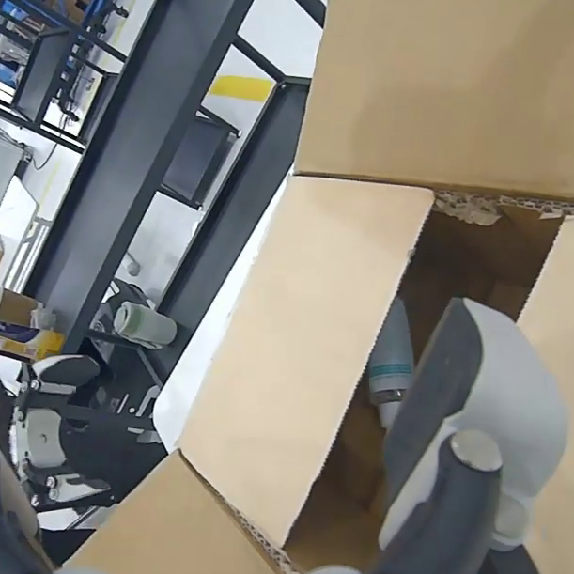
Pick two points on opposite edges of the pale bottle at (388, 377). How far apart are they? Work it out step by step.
Physical span ≈ 10.2 cm
Opposite edges: (381, 423), (401, 301)
Span in pixels = √((401 − 381)² + (423 − 301)²) = 124 px
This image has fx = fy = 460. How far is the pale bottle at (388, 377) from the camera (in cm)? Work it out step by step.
Distance from the camera = focal length × physical span / span in pixels = 460 × 10.2 / 124 = 37.8 cm
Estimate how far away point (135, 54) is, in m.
0.90
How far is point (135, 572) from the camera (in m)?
0.31
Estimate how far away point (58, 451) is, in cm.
42.1
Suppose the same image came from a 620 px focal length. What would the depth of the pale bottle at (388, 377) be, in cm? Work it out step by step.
Distance from the camera = focal length × physical span / span in pixels = 620 × 10.2 / 124 = 51.0 cm
